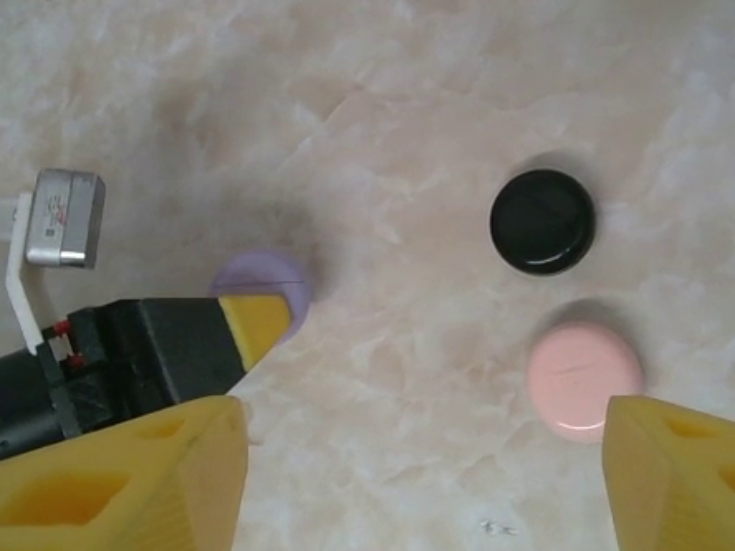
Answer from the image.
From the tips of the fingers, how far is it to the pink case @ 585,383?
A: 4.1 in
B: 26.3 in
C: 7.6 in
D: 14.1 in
C: 7.6 in
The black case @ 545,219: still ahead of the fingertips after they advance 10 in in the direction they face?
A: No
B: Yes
A: No
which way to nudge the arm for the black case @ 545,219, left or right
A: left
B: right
B: right
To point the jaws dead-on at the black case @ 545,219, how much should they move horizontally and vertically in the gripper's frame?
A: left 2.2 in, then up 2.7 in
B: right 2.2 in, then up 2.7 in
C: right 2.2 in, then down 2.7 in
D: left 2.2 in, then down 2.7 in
C: right 2.2 in, then down 2.7 in
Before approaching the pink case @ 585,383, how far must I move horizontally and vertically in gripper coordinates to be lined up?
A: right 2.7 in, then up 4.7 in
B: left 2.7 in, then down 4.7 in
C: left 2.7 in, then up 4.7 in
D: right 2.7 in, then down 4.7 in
D: right 2.7 in, then down 4.7 in
